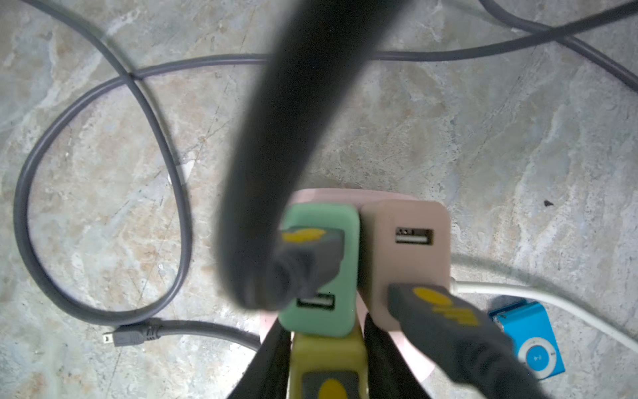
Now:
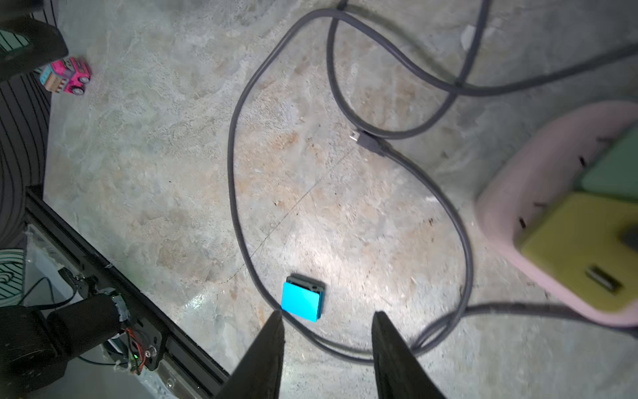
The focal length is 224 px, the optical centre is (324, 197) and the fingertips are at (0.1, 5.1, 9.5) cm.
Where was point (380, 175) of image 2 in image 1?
[170, 356]
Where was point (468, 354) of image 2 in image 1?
out of view
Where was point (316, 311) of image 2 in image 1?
out of view
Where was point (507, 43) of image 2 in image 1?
[211, 167]
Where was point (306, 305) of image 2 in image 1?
out of view
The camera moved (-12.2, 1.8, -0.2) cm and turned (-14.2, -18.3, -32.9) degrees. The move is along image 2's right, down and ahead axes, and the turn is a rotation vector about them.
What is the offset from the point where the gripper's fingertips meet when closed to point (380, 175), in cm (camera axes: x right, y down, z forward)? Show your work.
Match in image 1: (170, 356)
Lens distortion: small
Without the rotation = (170, 356) rotated by (14.2, 18.3, 32.9) degrees = (233, 205)
Shift in x = 233 − 380 = -147 px
Pixels from centre = 233 − 324 = -91 px
Depth = (focal length × move right − pixels from centre × move ahead) / shift = (224 × (-12.2) − (-91) × (-0.2)) / (-147) = (-2732.8 − 18.2) / (-147) = -2751 / (-147) = 18.7 cm
Right of the camera = (x − centre x) × depth / focal length = (380 − 324) × 18.7 / 224 = 4.7 cm
Down from the camera = (y − centre y) × depth / focal length = (175 − 197) × 18.7 / 224 = -1.8 cm
From the fingertips = (right, down, depth) − fingertips = (4.7, -1.8, 18.7) − (0.1, 5.1, 9.5) = (4.6, -6.9, 9.2) cm
Between the fingers? no
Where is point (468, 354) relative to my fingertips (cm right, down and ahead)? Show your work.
Match in image 1: out of view, so can't triangulate
Estimated depth ≈ 17.8 cm
Right of the camera ≈ 11.4 cm
Down from the camera ≈ 11.6 cm
From the fingertips = (right, down, depth) − fingertips = (11.4, 11.6, 17.8) − (0.1, 5.1, 9.5) = (11.3, 6.5, 8.3) cm
Between the fingers? no
